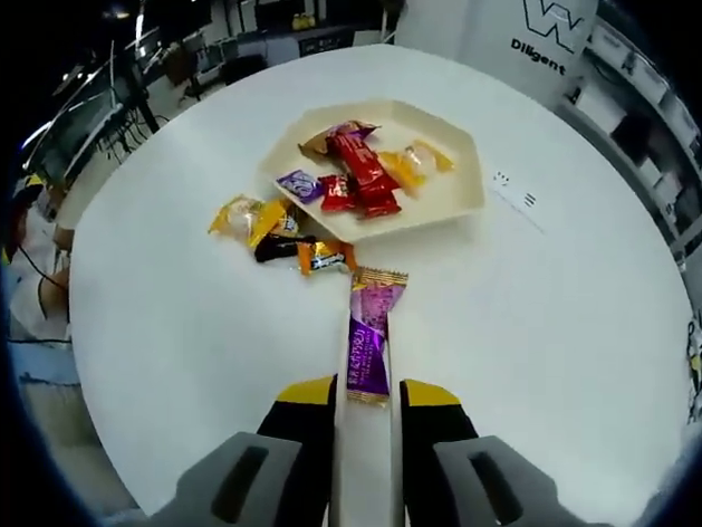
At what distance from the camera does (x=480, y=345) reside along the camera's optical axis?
14.7 centimetres

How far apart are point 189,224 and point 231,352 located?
14.7cm

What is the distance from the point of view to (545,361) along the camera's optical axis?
134 millimetres

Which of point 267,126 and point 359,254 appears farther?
point 267,126

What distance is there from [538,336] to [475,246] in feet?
0.324

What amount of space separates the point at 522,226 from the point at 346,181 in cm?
18.3

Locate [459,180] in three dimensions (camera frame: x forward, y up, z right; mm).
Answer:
(204, 83, 105)

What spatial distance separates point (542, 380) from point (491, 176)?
221 millimetres

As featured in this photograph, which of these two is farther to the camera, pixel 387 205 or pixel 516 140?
pixel 516 140

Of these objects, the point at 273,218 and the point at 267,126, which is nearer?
the point at 273,218

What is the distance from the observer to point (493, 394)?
0.422ft

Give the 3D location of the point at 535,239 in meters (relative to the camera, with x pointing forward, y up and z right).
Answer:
(0.187, 0.028, 0.188)

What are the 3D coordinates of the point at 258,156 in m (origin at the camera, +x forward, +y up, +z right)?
(0.247, 0.129, -0.112)

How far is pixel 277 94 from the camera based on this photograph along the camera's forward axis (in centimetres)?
34.5

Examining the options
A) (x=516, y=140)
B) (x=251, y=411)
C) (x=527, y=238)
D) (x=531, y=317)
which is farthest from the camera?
(x=516, y=140)

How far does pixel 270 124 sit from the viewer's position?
285mm

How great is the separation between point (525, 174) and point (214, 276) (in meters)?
0.374

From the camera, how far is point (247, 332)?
0.157 meters

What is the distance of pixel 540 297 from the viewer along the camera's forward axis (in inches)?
6.29

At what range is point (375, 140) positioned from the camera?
0.784 feet

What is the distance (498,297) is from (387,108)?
0.819ft

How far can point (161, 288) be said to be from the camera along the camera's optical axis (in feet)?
0.574

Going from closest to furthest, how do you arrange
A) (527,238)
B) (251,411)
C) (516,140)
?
1. (251,411)
2. (527,238)
3. (516,140)
